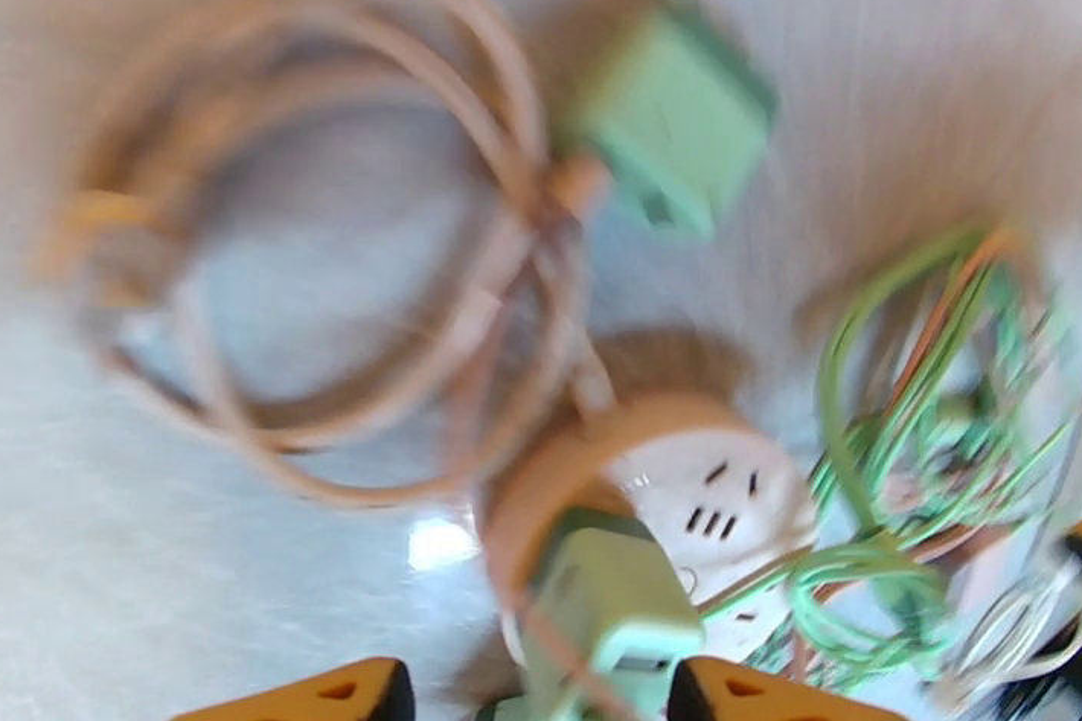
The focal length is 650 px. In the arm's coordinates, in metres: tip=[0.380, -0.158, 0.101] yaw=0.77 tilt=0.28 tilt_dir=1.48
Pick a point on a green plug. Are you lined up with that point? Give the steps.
Green plug: at (672, 110)
Spot straight below the gripper: (464, 435)
Offset right in the picture ≈ 0.044 m
Offset up in the picture ≈ 0.087 m
Picture right, in the arm's axes = (cos(yaw), sin(yaw)) = (cos(0.77), sin(0.77)) = (0.718, 0.696)
Picture up, in the arm's axes = (-sin(yaw), cos(yaw)) = (-0.696, 0.718)
Move = offset right × picture right + offset up × picture up = 0.044 × (0.718, 0.696) + 0.087 × (-0.696, 0.718) = (-0.029, 0.093) m
New position = tip + move = (0.380, -0.158) + (-0.029, 0.093) = (0.351, -0.065) m
Distance to move = √((-0.029)² + 0.093²) = 0.097 m
Lined up (within 0.02 m)? 0.097 ≥ 0.02, so no
